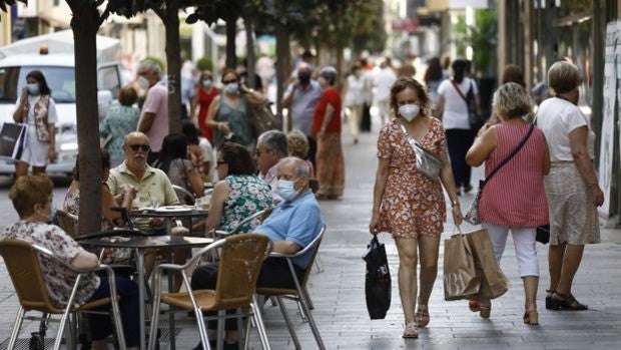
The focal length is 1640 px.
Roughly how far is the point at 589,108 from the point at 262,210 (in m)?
9.16

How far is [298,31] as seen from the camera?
30734mm

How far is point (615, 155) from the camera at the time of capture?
653 inches

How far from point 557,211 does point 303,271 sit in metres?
2.43

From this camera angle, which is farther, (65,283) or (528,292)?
(528,292)

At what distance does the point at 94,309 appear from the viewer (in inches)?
357

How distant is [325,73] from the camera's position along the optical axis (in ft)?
71.3

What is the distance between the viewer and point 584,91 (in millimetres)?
19641

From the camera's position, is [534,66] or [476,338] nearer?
[476,338]

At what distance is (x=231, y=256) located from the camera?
8.74m

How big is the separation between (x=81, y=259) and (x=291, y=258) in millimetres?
1475

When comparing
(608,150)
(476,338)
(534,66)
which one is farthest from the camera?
(534,66)

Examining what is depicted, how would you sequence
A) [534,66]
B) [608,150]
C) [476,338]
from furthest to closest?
[534,66], [608,150], [476,338]

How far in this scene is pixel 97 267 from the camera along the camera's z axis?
28.3 ft

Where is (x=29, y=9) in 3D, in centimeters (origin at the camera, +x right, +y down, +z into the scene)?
(-670, -394, 3900)

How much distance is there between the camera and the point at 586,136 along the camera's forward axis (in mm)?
11250

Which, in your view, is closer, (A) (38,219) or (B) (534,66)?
(A) (38,219)

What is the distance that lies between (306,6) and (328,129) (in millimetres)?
6996

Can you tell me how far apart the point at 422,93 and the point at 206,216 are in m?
1.82

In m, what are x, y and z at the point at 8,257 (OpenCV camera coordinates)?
(-1.59, 0.43, 8.63)

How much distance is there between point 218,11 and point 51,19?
28062 millimetres

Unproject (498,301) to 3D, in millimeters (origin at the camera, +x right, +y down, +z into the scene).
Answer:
(1383, 929, 12047)

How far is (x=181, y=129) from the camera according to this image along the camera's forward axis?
1542cm
